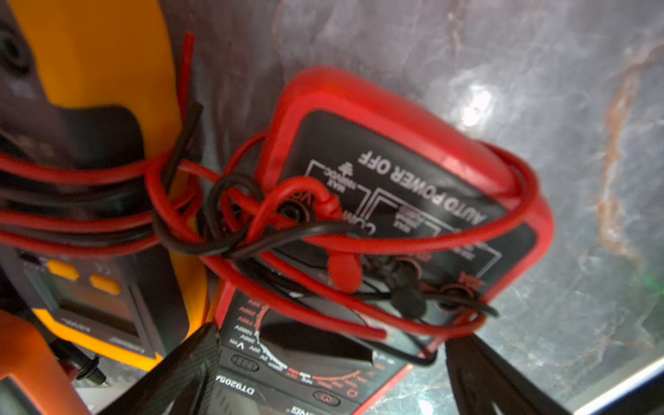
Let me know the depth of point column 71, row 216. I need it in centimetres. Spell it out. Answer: seven centimetres
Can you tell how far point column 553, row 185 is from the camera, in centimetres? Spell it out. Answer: nine centimetres
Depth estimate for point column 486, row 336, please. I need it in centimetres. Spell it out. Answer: thirteen centimetres
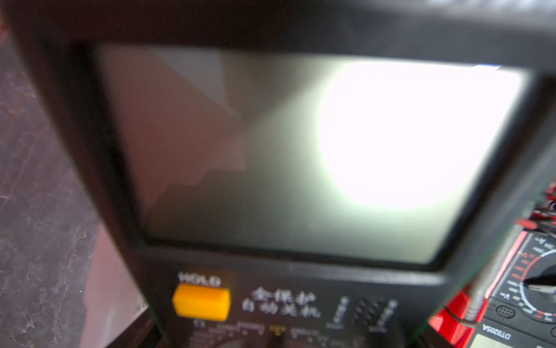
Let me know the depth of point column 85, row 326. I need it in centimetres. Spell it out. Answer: twenty-two centimetres
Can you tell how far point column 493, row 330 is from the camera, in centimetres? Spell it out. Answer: fourteen centimetres
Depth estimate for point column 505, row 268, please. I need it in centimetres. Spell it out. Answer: fourteen centimetres
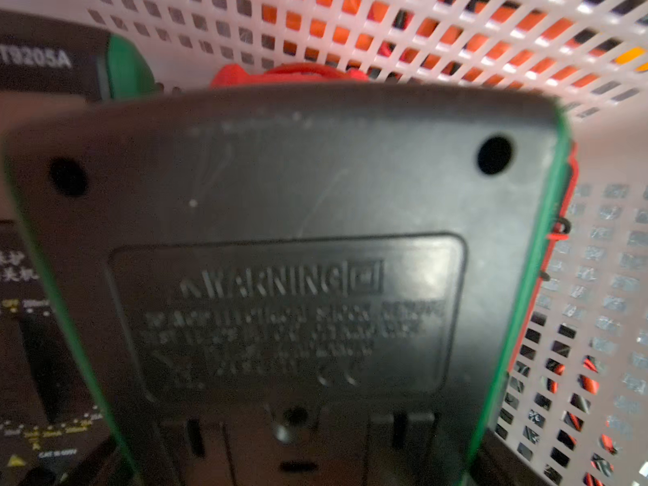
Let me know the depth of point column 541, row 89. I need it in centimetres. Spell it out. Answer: thirteen centimetres
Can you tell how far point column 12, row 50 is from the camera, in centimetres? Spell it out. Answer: six centimetres
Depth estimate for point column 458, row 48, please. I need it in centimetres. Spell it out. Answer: twelve centimetres
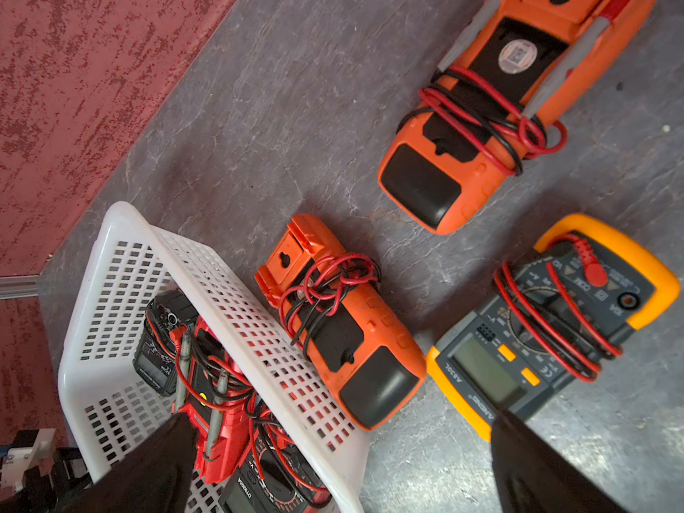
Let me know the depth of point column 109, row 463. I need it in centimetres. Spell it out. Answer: thirty-three centimetres
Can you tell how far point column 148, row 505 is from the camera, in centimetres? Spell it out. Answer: eight centimetres
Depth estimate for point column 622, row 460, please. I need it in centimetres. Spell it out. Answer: twenty centimetres
